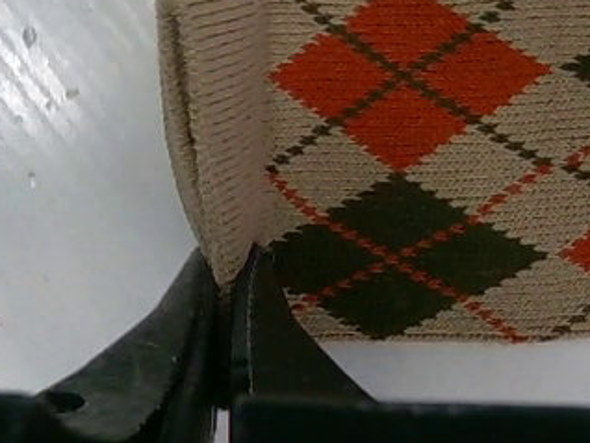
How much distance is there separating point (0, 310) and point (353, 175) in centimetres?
8.2

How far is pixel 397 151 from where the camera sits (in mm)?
151

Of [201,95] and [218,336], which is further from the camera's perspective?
[201,95]

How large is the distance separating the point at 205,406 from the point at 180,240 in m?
0.08

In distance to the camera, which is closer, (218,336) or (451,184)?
(218,336)

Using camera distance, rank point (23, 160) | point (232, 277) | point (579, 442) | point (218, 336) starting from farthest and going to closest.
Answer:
point (23, 160), point (232, 277), point (218, 336), point (579, 442)

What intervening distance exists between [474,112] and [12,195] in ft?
0.32

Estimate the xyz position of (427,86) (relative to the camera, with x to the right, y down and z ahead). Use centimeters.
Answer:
(2.7, -2.7, 14.7)

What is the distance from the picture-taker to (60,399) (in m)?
0.07

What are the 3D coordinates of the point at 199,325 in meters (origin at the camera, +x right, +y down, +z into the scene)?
(-0.014, 0.014, 0.103)

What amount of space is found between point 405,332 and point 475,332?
15mm

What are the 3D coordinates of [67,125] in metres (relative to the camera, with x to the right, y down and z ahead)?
(-0.047, -0.020, 0.148)

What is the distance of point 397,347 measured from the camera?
0.543 ft

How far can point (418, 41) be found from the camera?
5.69 inches

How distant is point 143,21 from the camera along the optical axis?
0.14 m

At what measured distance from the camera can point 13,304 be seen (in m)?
0.16

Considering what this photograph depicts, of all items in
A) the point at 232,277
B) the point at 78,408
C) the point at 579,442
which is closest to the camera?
the point at 579,442

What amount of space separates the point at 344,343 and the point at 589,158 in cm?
6.5

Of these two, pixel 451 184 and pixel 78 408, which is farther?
pixel 451 184

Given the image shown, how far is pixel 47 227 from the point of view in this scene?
153 mm

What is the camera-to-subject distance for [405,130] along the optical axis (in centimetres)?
15.0

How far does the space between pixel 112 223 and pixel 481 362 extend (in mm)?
87

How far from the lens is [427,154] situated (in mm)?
151
